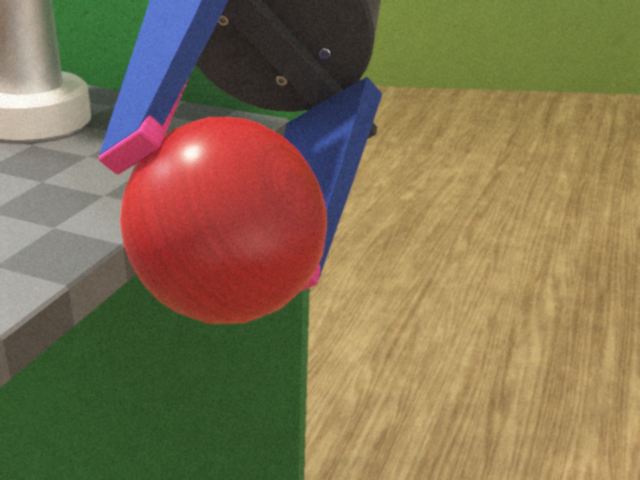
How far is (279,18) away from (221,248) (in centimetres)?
12.7

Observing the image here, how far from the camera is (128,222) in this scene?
0.209 m

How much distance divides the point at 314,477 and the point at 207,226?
125.5cm

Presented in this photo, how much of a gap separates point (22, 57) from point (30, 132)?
60mm

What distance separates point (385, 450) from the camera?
1439 millimetres

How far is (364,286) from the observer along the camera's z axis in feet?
6.377

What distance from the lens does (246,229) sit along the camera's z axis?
0.651 ft

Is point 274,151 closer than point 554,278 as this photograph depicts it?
Yes

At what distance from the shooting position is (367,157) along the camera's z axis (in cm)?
268.9

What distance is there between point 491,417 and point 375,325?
1.227 ft

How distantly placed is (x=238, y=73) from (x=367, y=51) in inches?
2.14

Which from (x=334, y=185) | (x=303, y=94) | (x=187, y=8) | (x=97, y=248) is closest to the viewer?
(x=187, y=8)

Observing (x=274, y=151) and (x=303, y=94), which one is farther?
(x=303, y=94)

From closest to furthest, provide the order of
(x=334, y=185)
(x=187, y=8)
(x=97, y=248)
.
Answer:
(x=187, y=8) < (x=334, y=185) < (x=97, y=248)

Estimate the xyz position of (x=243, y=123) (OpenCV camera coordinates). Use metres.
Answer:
(-0.022, -0.033, 0.216)

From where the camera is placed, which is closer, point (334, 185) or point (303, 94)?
point (334, 185)

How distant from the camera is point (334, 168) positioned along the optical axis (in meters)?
0.271

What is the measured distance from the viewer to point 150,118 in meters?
0.210

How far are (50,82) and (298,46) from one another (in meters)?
0.408

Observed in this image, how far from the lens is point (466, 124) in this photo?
9.895 feet

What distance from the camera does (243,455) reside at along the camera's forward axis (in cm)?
95.5

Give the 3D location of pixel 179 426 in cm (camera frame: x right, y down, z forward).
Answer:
(-17.9, 23.8, 97.7)

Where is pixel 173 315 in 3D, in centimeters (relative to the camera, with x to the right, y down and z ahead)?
(-17.1, 8.8, 89.3)
